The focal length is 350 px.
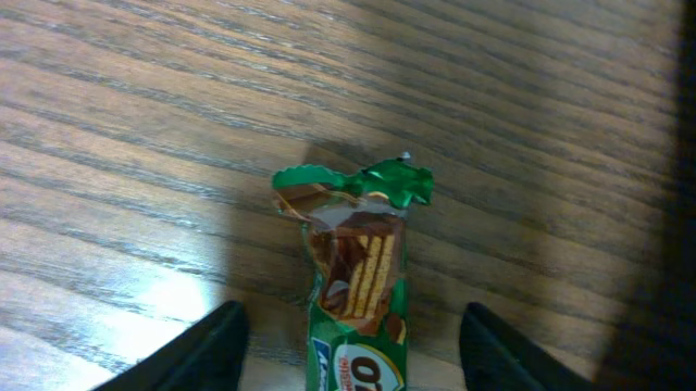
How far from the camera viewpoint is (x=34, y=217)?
0.304ft

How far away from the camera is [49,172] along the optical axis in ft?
0.305

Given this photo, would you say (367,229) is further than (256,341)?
No

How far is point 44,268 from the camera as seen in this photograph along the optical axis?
9.3cm

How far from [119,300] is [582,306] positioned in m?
0.137

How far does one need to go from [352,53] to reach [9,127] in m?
0.094

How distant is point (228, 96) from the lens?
0.098 m

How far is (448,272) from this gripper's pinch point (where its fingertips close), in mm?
34

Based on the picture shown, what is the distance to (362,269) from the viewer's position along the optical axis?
0.075 m

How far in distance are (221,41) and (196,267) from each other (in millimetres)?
63

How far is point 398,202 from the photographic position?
80 millimetres

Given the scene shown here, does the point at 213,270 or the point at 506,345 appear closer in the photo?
the point at 506,345

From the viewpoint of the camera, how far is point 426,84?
105 millimetres

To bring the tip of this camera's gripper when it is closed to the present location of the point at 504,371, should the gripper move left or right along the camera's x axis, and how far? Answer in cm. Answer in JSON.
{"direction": "right", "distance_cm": 3.1}

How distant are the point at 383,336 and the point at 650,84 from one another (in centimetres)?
11.8

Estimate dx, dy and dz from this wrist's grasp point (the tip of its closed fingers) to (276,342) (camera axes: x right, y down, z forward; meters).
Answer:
(-0.020, 0.008, 0.005)

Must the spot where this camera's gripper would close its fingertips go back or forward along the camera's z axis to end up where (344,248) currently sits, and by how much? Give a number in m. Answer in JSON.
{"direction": "back", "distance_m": 0.018}

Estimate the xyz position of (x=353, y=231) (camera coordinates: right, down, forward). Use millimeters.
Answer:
(1, 8, 77)

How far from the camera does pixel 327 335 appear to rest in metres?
0.078

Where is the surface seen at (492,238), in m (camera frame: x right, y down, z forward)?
(0.043, 0.013, 0.107)

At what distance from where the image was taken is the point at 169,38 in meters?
0.096

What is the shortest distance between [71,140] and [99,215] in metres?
0.021

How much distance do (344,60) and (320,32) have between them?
1.0cm

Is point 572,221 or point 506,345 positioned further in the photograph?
point 572,221

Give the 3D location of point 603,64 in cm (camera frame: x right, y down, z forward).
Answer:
(8.0, -4.2, 11.1)
